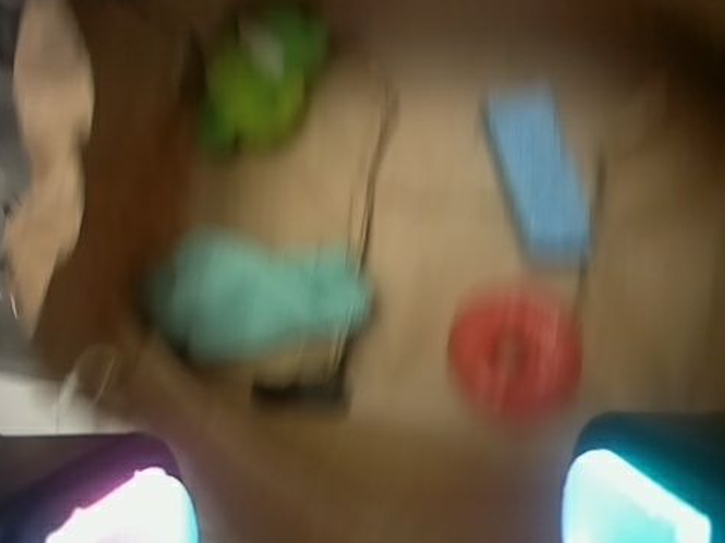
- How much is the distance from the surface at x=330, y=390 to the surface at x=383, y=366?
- 28mm or so.
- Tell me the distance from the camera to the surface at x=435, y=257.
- Around 237mm.
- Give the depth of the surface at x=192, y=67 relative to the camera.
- Estimated at 248mm.
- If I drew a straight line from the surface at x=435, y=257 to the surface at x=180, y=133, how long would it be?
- Best guess: 141mm.
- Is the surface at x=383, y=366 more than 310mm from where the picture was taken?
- No.
